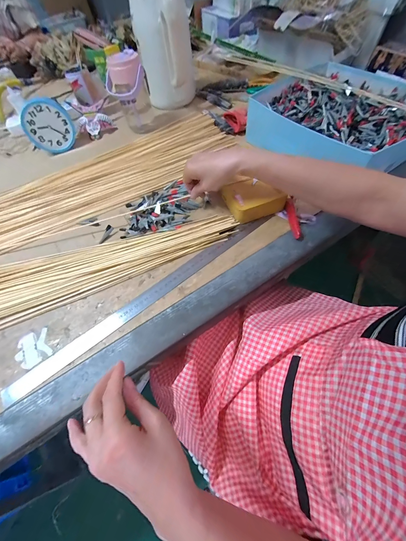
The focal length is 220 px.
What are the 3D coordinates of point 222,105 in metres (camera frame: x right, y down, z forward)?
(0.059, -0.508, 0.672)

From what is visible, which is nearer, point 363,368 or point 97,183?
point 363,368

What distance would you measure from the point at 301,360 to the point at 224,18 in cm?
128.3

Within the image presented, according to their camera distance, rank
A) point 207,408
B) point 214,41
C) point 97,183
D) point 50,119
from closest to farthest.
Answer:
point 207,408 < point 97,183 < point 50,119 < point 214,41

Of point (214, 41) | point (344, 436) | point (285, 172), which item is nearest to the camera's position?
point (344, 436)

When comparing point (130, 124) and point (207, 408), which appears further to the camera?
point (130, 124)

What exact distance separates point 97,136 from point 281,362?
0.748m

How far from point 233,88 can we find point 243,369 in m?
0.842

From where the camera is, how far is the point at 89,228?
459 millimetres

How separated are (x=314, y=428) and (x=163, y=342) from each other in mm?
229

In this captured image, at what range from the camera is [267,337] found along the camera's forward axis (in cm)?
35.4

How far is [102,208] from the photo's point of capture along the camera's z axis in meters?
0.488

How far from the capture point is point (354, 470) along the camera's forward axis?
0.197m

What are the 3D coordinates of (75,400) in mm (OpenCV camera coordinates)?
(-176, 180, 302)

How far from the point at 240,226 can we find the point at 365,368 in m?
0.292

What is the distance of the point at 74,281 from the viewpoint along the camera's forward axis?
39.8 centimetres

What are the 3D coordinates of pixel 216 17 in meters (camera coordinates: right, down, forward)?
(0.056, -1.066, 0.921)

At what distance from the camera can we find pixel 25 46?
1.002 meters

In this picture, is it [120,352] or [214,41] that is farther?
[214,41]

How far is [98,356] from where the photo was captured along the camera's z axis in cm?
33.0

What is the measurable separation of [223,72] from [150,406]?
1.027 metres

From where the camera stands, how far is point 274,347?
342 millimetres

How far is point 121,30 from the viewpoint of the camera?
0.926 metres
